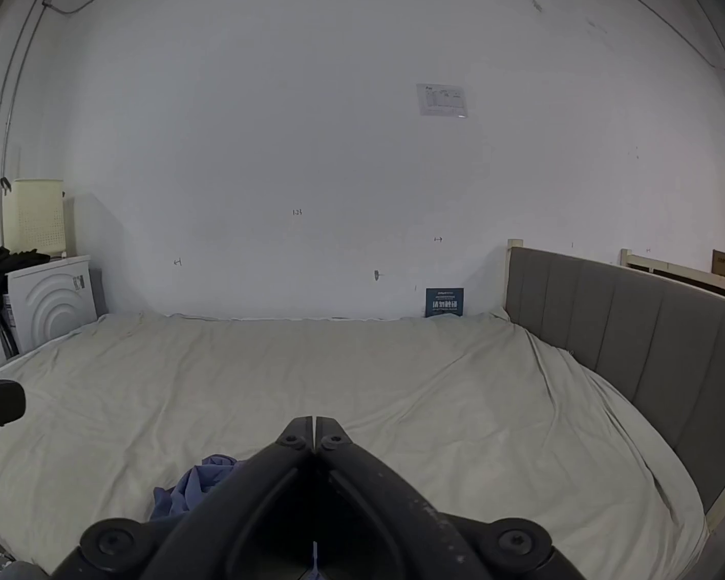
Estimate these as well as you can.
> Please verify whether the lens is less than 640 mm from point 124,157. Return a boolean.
false
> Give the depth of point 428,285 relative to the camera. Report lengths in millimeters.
That's 1273 mm.
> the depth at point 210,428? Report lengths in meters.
The depth is 0.472 m.
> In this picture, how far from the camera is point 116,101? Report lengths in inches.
Roughly 40.6 in from the viewpoint.
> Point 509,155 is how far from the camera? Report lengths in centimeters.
Roughly 115.6 cm from the viewpoint.
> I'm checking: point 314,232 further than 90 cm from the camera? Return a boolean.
true
